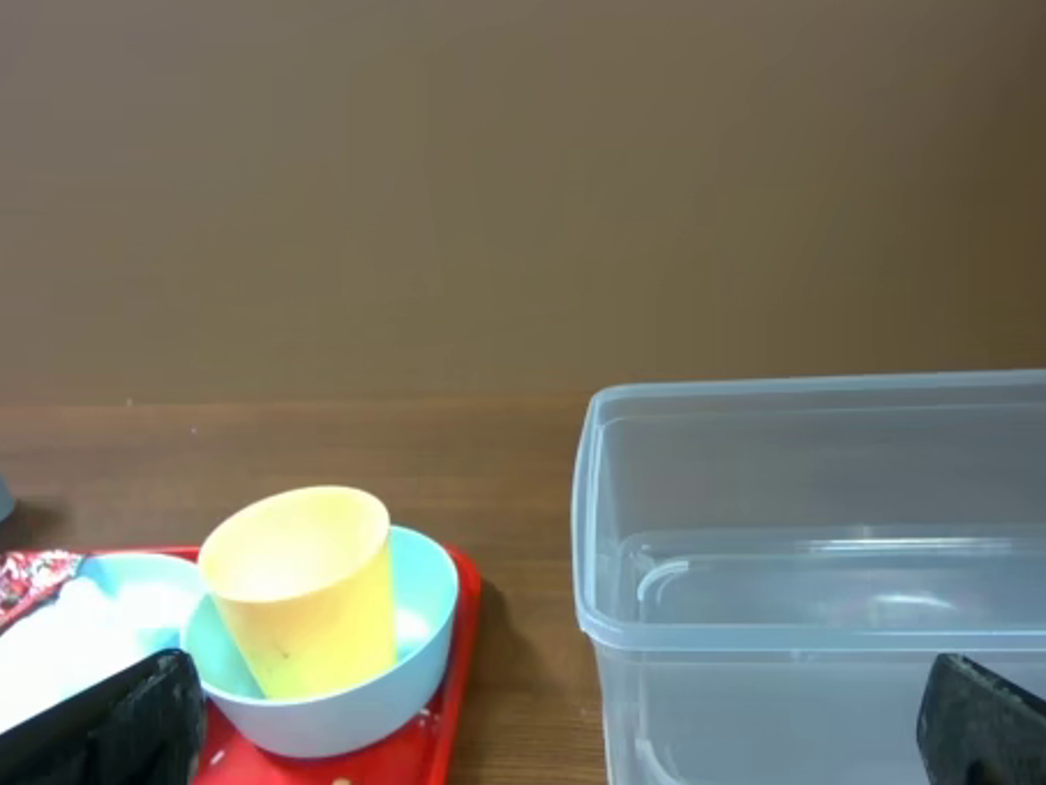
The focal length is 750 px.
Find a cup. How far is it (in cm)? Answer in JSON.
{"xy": [294, 557], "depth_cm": 31.3}
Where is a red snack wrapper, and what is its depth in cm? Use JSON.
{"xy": [21, 578], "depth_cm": 40.1}
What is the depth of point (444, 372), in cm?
65.2
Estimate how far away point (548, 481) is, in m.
0.514
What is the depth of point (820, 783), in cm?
25.9
